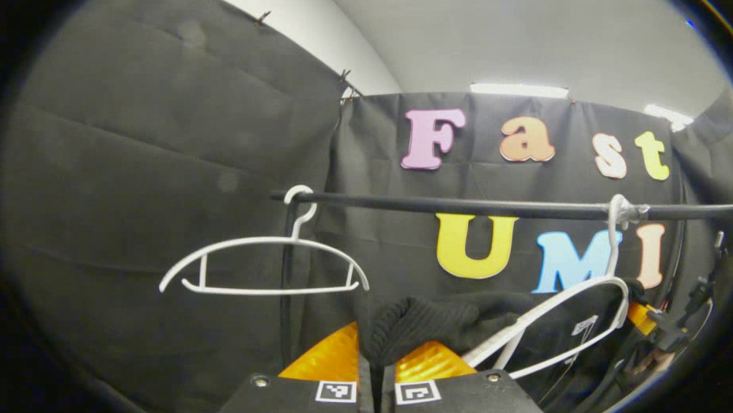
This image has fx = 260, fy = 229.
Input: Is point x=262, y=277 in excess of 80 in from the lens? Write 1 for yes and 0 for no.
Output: 0
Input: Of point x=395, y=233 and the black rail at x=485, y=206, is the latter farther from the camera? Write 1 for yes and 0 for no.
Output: 0
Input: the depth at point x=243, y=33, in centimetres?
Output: About 70.3 cm.
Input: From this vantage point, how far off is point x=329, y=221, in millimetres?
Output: About 1088 mm.
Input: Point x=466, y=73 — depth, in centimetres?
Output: About 235.7 cm.
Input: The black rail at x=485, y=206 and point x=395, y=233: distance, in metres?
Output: About 0.763 m.
